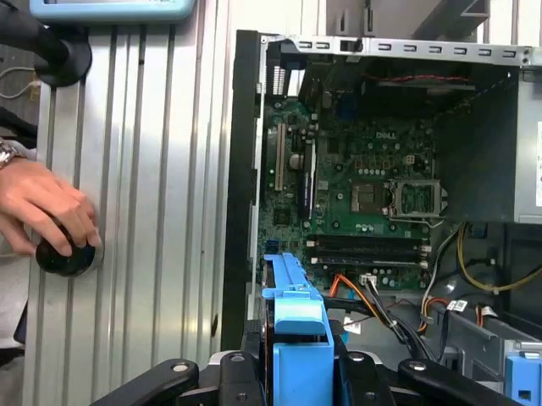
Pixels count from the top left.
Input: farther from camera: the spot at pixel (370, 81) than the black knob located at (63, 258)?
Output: nope
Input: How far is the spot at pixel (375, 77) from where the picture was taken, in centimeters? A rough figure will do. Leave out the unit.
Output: 31
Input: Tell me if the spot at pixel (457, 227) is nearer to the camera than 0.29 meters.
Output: nope
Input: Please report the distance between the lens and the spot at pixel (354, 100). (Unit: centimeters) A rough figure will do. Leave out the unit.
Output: 40
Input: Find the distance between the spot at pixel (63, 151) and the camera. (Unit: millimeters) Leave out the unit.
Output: 461
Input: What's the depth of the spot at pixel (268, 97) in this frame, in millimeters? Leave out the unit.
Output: 441
